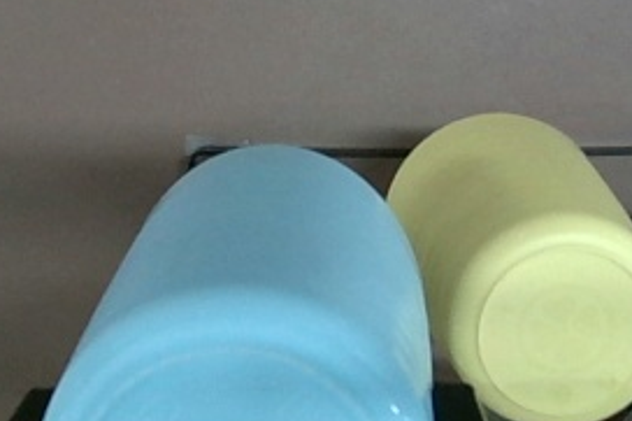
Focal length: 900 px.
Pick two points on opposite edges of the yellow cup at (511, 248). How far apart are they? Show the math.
Actual span ≈ 9.5 cm
Endpoints: (436, 134), (619, 409)
Apparent span = √((619 − 436)² + (409 − 134)²) = 330 px
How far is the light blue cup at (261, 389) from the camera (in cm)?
13.1
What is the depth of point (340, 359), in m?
0.124
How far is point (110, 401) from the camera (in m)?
0.124
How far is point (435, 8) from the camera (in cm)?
37.9
